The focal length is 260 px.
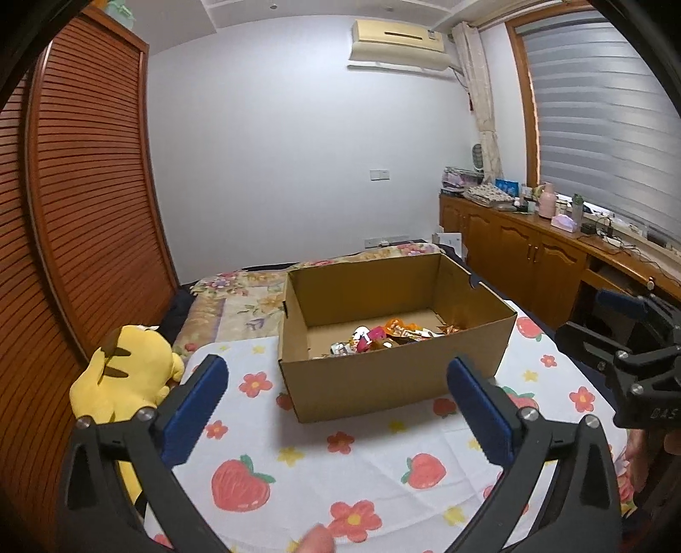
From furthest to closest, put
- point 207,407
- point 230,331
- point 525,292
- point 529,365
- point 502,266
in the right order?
point 502,266
point 525,292
point 230,331
point 529,365
point 207,407

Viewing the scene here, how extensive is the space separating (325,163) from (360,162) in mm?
291

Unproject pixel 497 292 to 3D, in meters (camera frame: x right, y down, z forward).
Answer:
(0.752, 0.046, 1.066)

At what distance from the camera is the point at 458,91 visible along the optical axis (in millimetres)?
1799

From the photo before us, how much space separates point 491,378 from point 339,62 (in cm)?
231.4

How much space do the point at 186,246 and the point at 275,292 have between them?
4.283 ft

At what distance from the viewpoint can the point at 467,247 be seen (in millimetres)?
1976

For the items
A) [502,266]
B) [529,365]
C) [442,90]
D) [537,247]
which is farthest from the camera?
[442,90]

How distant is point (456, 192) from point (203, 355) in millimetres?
2223

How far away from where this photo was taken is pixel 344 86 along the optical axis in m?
1.686

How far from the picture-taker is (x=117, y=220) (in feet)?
2.231

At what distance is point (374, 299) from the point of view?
0.508 meters

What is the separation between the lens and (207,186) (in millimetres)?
1828

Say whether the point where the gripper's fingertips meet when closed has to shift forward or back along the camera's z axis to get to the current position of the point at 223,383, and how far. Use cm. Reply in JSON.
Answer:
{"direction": "back", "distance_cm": 2.9}

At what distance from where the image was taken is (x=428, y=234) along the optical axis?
2399mm

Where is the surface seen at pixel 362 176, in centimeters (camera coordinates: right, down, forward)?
(20.5, -88.0, 205.5)

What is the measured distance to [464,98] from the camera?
6.017ft

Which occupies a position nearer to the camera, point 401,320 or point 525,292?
point 401,320

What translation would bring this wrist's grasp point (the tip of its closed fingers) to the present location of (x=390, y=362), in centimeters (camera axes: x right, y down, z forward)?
(5.7, 5.3, 14.2)

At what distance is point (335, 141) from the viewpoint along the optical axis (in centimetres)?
188.3

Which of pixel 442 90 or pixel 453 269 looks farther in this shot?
pixel 442 90

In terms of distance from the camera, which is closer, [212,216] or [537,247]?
[537,247]

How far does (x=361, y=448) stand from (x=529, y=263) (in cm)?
158.7

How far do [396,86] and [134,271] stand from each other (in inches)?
89.99

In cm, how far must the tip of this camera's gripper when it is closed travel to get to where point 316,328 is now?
38.7

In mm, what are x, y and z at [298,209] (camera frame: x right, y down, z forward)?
(-325, -592, 2074)

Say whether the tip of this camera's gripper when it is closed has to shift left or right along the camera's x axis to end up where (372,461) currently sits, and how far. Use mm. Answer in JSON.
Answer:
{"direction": "right", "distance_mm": 41}
